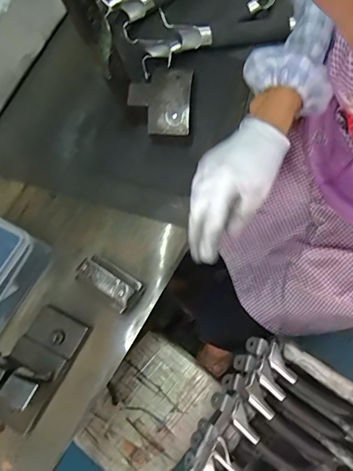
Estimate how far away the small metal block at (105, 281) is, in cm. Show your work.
Edges: (83, 260), (136, 302)
True size ~ 8.0 cm
Size in pixels = sqrt((136 - 83)**2 + (302 - 260)**2) = 68 px
Focal length ~ 400 px
Depth = focal length * true size / size in pixels = 400 * 8.0 / 68 = 47.1 cm
